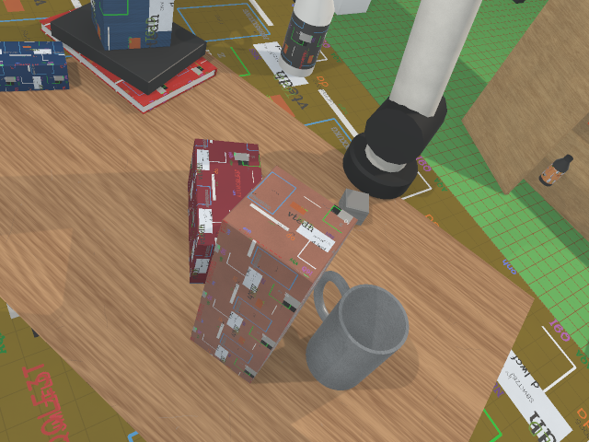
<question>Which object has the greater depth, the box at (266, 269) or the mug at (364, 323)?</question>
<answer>The mug</answer>
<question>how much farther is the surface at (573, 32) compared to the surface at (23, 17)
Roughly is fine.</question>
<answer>877 mm</answer>
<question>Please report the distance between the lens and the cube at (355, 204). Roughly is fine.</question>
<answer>601 mm</answer>
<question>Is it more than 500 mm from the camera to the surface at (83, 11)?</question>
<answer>Yes</answer>
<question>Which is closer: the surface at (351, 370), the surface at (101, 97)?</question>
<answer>The surface at (351, 370)</answer>
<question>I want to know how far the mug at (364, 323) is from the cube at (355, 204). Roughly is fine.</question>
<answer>159 mm</answer>
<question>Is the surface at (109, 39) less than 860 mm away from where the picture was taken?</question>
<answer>Yes</answer>
